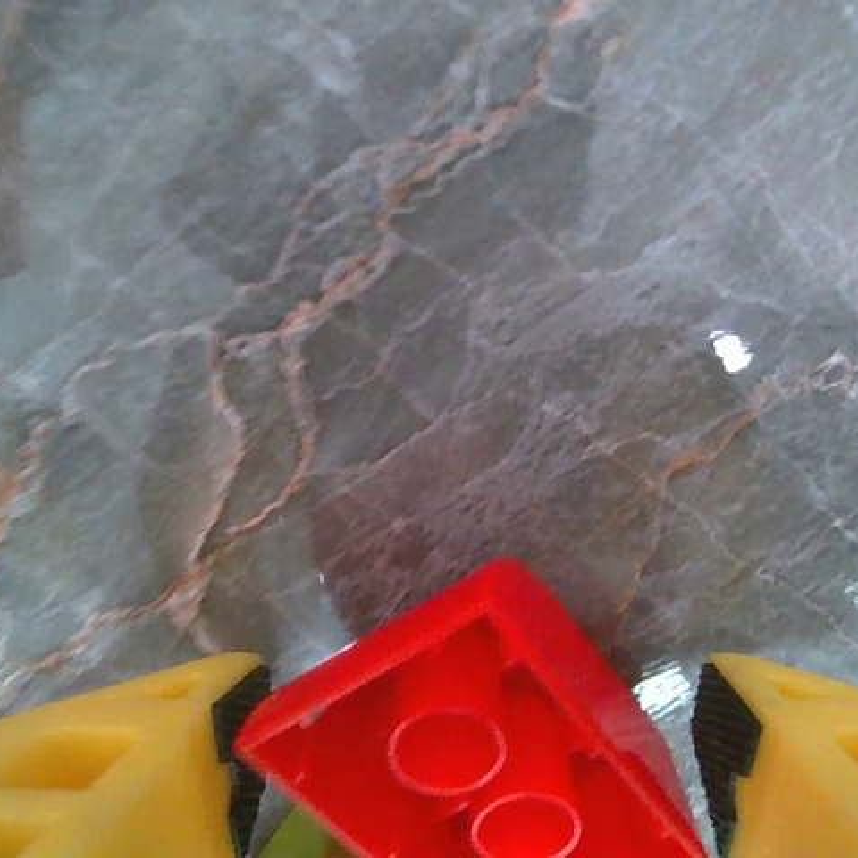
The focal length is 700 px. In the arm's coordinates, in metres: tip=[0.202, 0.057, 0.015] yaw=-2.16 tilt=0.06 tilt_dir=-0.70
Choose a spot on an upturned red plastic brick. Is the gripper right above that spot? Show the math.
Upturned red plastic brick: pixel (474, 753)
Where the gripper would land: (483, 685)
Offset right in the picture ~ -0.001 m
Offset up in the picture ~ 0.005 m (measured in the arm's xy plane; from this camera angle, the point appears below the landing spot)
Picture right, in the arm's axes = (cos(yaw), sin(yaw)) = (cos(-2.16), sin(-2.16)) = (-0.556, -0.831)
Picture up, in the arm's axes = (-sin(yaw), cos(yaw)) = (0.831, -0.556)
Move = offset right * picture right + offset up * picture up = -0.001 * (-0.556, -0.831) + 0.005 * (0.831, -0.556) = (0.005, -0.002) m
Target = tip + move = (0.202, 0.057) + (0.005, -0.002) = (0.207, 0.055) m
Distance to move = sqrt(0.005**2 + (-0.002)**2) = 0.005 m
Lined up (within 0.02 m)? 0.005 < 0.02, so yes
